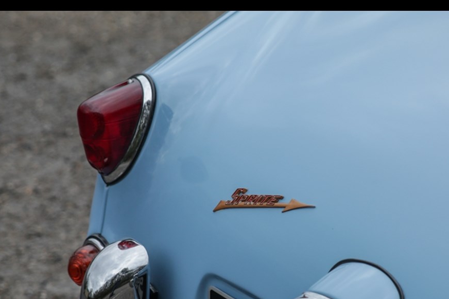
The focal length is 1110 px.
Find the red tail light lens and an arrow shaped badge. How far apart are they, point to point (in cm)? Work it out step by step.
Red tail light lens: at (115, 126), depth ≈ 131.0 cm
Arrow shaped badge: at (258, 201), depth ≈ 117.7 cm
Gap across the image ≈ 19.5 cm
Depth gap = 131.0 − 117.7 = 13.3 cm
Distance = √(gap across the image² + depth gap²) = √(19.5² + 13.3²) = 23.6 cm
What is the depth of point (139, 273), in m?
1.253
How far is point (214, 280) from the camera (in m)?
1.213
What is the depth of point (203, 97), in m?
1.283
